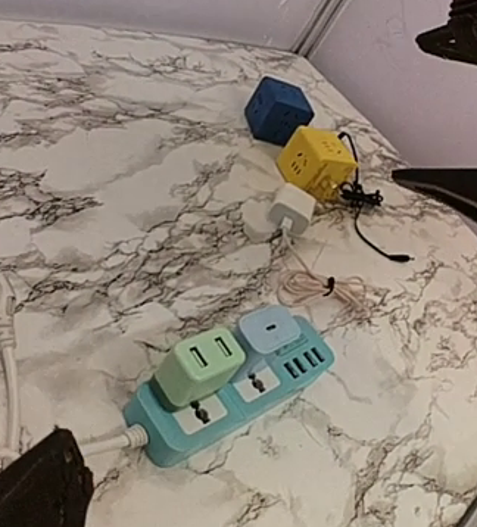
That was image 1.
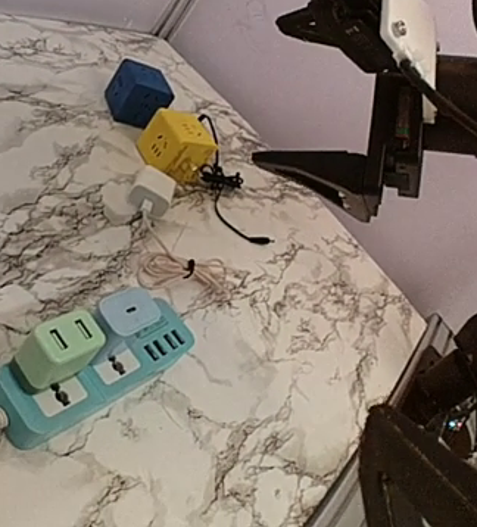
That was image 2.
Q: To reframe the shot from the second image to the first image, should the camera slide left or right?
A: left
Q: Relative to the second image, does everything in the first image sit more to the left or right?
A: right
